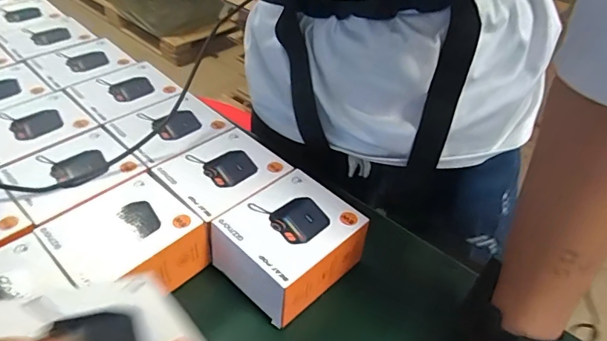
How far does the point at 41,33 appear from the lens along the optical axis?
25.24 inches

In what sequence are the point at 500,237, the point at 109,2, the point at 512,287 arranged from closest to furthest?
the point at 512,287
the point at 500,237
the point at 109,2

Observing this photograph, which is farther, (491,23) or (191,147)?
(191,147)

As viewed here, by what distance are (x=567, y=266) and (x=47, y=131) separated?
499 mm

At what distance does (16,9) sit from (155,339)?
0.680 m

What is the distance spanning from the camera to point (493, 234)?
0.549 meters

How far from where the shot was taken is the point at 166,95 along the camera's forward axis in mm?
554

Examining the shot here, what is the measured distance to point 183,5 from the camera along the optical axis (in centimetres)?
209.1

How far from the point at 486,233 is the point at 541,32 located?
0.797 ft

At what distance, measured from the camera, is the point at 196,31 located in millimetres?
2115

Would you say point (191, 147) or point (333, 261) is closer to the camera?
point (333, 261)

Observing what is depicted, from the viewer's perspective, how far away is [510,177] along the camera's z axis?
0.531 m

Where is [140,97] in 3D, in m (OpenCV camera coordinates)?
(-0.198, -0.088, 0.543)

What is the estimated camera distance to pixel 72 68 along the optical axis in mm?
585

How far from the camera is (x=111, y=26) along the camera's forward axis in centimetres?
228.4

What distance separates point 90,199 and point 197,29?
73.94 inches

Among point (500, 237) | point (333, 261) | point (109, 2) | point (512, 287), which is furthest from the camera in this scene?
point (109, 2)

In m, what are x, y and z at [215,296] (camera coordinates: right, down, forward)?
(-0.085, 0.122, 0.437)

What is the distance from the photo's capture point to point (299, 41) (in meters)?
0.449

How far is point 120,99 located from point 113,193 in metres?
0.156

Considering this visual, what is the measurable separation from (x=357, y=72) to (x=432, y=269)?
0.203 metres

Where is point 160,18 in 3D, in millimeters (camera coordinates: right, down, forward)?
(-651, -694, 2045)

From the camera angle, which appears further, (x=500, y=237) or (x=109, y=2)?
(x=109, y=2)
